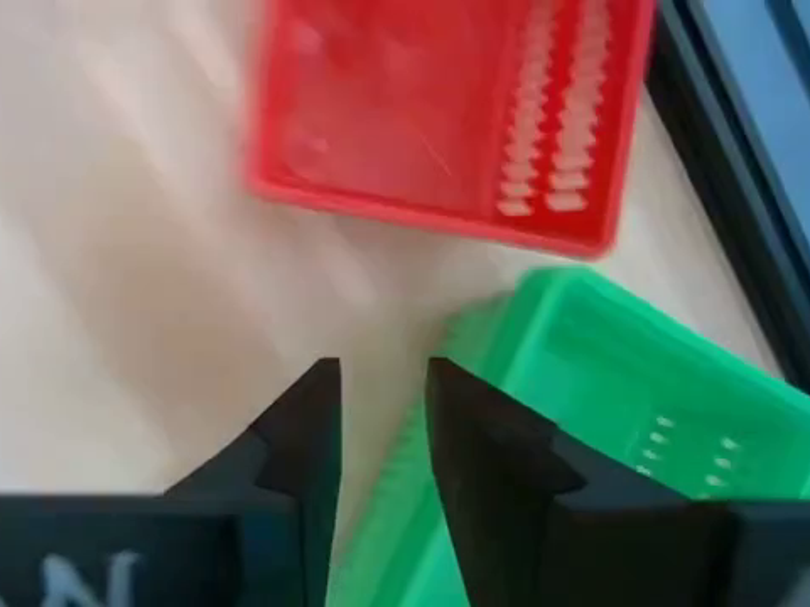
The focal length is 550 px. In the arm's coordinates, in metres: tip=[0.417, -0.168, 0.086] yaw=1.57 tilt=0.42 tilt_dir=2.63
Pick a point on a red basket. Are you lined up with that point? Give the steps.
Red basket: at (448, 108)
Where the gripper would land: (299, 355)
Gap right in the picture ≈ 0.056 m
Gap up in the picture ≈ 0.093 m
Picture right, in the arm's axes = (cos(yaw), sin(yaw)) = (cos(1.57), sin(1.57)) = (0.001, 1.000)
Picture up, in the arm's axes = (-sin(yaw), cos(yaw)) = (-1.000, 0.001)
Move = gap right * picture right + gap up * picture up = 0.056 * (0.001, 1.000) + 0.093 * (-1.000, 0.001) = (-0.093, 0.056) m
New position = tip + move = (0.417, -0.168) + (-0.093, 0.056) = (0.324, -0.112) m
Distance to move = sqrt((-0.093)^2 + 0.056^2) = 0.109 m
Lined up (within 0.02 m)? 0.109 >= 0.02, so no
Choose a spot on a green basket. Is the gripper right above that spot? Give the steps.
Green basket: at (714, 429)
Where the gripper would land: (299, 355)
Gap right in the picture ≈ 0.154 m
Gap up in the picture ≈ -0.027 m
Picture right, in the arm's axes = (cos(yaw), sin(yaw)) = (cos(1.57), sin(1.57)) = (0.001, 1.000)
Picture up, in the arm's axes = (-sin(yaw), cos(yaw)) = (-1.000, 0.001)
Move = gap right * picture right + gap up * picture up = 0.154 * (0.001, 1.000) + (-0.027) * (-1.000, 0.001) = (0.027, 0.154) m
New position = tip + move = (0.417, -0.168) + (0.027, 0.154) = (0.444, -0.014) m
Distance to move = sqrt(0.027^2 + 0.154^2) = 0.156 m
Lined up (within 0.02 m)? 0.156 >= 0.02, so no
